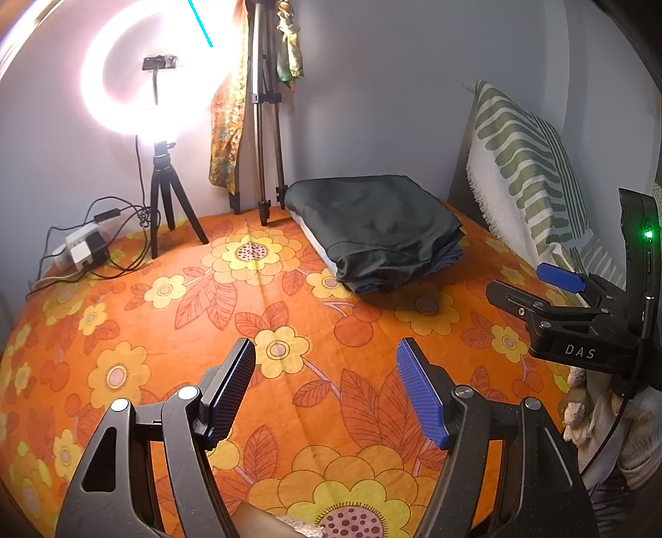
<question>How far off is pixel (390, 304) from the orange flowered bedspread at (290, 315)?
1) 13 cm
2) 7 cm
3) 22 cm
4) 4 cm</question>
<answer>1</answer>
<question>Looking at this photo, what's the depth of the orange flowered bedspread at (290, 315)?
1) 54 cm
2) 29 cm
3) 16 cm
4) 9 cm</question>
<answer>2</answer>
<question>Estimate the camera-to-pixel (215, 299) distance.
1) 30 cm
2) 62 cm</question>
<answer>1</answer>
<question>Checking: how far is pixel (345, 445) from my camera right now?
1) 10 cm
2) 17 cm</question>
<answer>2</answer>
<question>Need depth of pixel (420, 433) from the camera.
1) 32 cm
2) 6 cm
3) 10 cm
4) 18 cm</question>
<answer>4</answer>
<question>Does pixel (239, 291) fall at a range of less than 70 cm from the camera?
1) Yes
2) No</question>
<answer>1</answer>
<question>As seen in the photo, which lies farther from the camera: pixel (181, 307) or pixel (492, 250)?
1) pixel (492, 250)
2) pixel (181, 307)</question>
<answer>1</answer>
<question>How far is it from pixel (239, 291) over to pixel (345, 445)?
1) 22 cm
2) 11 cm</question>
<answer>1</answer>
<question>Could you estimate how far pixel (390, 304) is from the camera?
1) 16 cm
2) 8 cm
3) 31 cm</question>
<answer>3</answer>
